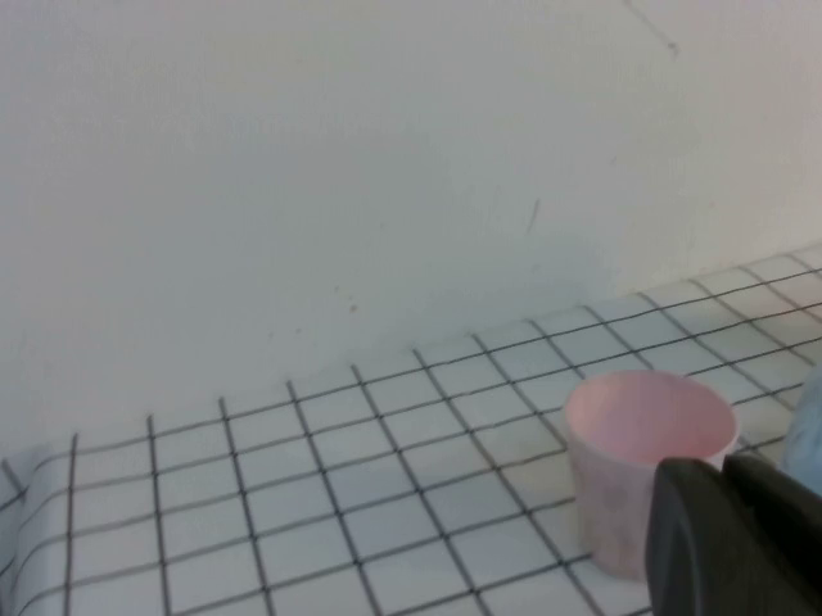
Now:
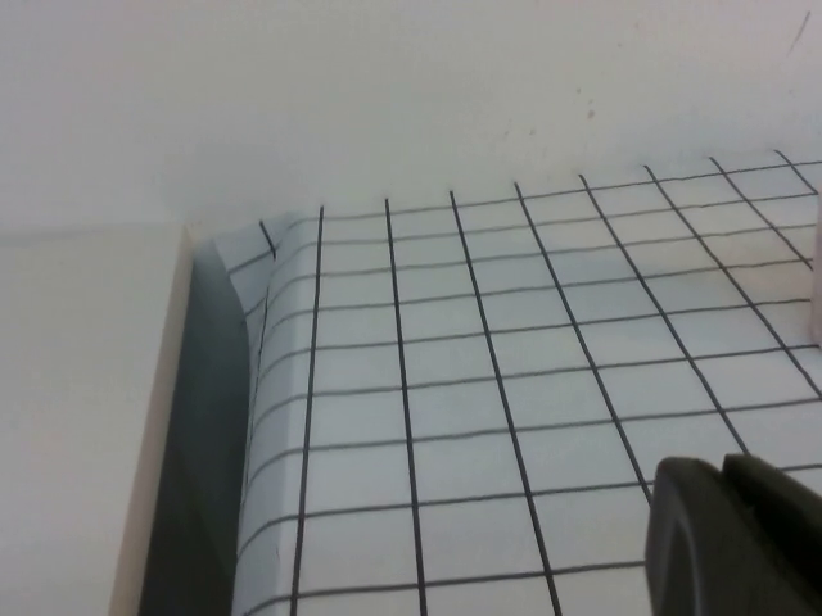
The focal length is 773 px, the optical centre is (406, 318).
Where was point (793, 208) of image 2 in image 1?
[552, 387]
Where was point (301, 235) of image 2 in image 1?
[49, 480]
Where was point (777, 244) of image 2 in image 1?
[542, 432]
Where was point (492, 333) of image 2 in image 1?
[272, 588]
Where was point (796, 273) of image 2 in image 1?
[563, 467]
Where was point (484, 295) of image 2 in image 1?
[261, 537]
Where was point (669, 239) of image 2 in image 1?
[444, 437]
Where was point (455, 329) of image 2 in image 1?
[229, 589]
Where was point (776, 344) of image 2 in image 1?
[554, 559]
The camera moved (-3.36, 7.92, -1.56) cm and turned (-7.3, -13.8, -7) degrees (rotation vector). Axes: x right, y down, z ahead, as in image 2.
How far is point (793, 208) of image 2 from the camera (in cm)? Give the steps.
Match in image 1: (552, 387)
Lens distortion: small
With the camera's turn undone = (552, 387) rotated by (7.3, 13.8, 7) degrees = (752, 320)
Disparity in y = 320 − 208 = 112 px
Pixels from centre = 320 − 318 = 2 px
Depth = (focal length × move down − pixels from centre × move ahead) / disparity = (773 × 7.92 − 2 × (-1.56)) / 112 = (6122.16 − (-3.12)) / 112 = 6125.28 / 112 = 54.7 cm
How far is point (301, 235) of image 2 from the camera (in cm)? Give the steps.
Match in image 1: (49, 480)
Lens distortion: small
With the camera's turn undone = (49, 480) rotated by (7.3, 13.8, 7) degrees = (250, 341)
Disparity in y = 341 − 235 = 106 px
Pixels from centre = 341 − 318 = 23 px
Depth = (focal length × move down − pixels from centre × move ahead) / disparity = (773 × 7.92 − 23 × (-1.56)) / 106 = (6122.16 − (-35.88)) / 106 = 6158.04 / 106 = 58.1 cm
